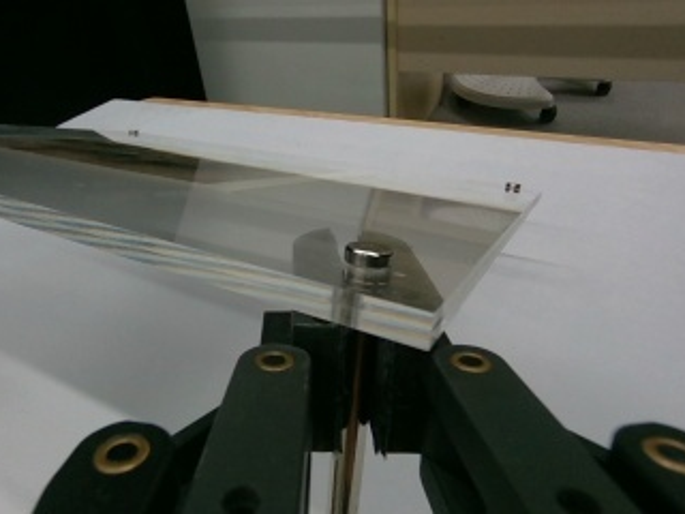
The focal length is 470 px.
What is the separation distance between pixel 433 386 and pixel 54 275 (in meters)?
0.33

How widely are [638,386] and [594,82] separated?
2.11 meters

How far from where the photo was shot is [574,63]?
1.27 meters

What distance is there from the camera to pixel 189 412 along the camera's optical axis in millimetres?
223

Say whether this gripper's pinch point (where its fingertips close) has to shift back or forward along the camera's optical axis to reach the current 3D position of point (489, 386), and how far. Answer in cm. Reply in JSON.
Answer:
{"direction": "back", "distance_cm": 4.6}

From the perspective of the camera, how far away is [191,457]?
0.200ft

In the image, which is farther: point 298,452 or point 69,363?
point 69,363

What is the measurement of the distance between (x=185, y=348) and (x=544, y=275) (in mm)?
213

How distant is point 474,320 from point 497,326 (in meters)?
0.01

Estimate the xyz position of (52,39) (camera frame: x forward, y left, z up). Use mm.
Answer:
(1040, 687, 516)

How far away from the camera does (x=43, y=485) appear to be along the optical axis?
19.7 centimetres

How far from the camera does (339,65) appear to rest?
1.48 meters

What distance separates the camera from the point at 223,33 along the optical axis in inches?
59.43

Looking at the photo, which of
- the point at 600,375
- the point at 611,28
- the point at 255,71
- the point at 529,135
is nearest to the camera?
the point at 600,375

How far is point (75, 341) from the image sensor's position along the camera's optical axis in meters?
0.27

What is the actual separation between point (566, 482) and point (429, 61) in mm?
1507

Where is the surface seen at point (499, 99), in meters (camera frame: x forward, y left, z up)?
(1.771, -0.577, 0.583)

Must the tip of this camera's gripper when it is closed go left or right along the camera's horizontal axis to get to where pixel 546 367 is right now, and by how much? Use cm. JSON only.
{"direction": "right", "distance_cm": 9.9}

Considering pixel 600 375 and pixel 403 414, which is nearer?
pixel 403 414

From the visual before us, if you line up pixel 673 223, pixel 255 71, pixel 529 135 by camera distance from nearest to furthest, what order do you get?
pixel 673 223 < pixel 529 135 < pixel 255 71

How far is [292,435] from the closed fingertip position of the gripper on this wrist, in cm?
5.9

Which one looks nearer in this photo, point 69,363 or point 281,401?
point 281,401

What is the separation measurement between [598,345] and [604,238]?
3.66 inches

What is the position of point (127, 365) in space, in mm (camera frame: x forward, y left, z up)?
(249, 120, -60)

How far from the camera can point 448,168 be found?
15.42 inches

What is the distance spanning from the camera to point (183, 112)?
55.3 cm

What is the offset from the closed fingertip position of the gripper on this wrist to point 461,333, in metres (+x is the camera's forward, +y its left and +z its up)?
(0.140, -0.063, -0.034)
